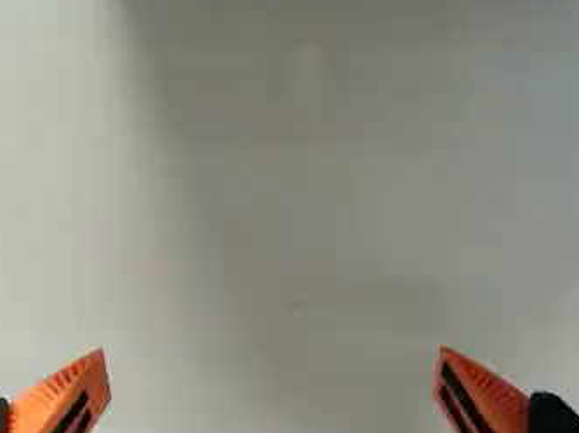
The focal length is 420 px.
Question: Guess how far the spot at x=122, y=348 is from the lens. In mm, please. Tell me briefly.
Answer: The distance between the lens and the spot at x=122, y=348 is 311 mm.

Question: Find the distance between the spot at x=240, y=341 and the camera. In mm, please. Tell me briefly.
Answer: The spot at x=240, y=341 sits 282 mm from the camera.

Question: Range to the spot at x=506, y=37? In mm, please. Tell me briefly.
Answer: Relative to the camera, the spot at x=506, y=37 sits at a depth of 184 mm.

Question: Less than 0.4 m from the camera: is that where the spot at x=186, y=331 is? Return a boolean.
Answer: True

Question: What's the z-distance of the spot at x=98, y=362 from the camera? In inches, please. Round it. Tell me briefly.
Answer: From the lens, the spot at x=98, y=362 is about 7 in away.

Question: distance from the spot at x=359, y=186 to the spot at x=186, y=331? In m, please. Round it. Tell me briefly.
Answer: As the crow flies, the spot at x=359, y=186 to the spot at x=186, y=331 is 0.16 m.

